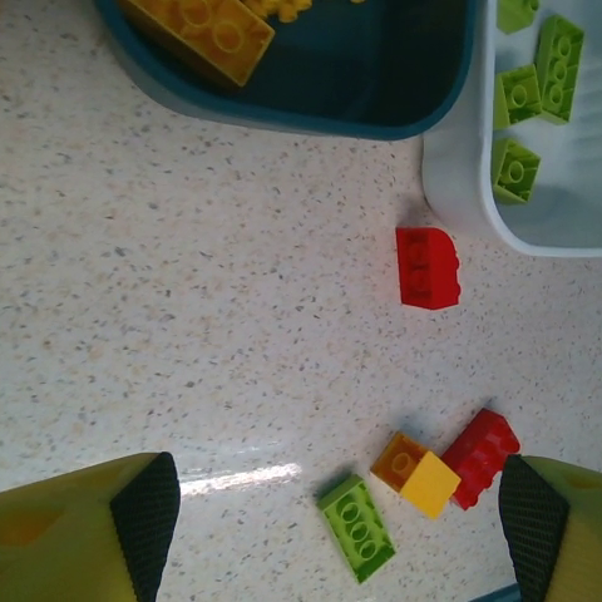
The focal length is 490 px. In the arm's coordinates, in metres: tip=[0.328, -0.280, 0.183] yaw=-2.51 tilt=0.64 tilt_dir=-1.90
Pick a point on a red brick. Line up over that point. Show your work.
Red brick: at (428, 266)
Where the gripper would land: (160, 334)
Gap right in the picture ≈ 0.143 m
Gap up in the picture ≈ 0.030 m
Picture right, in the arm's axes = (cos(yaw), sin(yaw)) = (cos(-2.51), sin(-2.51)) = (-0.807, -0.590)
Picture up, in the arm's axes = (-sin(yaw), cos(yaw)) = (0.590, -0.807)
Move = gap right * picture right + gap up * picture up = 0.143 * (-0.807, -0.590) + 0.030 * (0.590, -0.807) = (-0.098, -0.109) m
Goal = tip + move = (0.328, -0.280) + (-0.098, -0.109) = (0.230, -0.389) m
Length of the move = sqrt((-0.098)^2 + (-0.109)^2) = 0.147 m
Lined up before the move (within 0.02 m)? 0.147 >= 0.02, so no
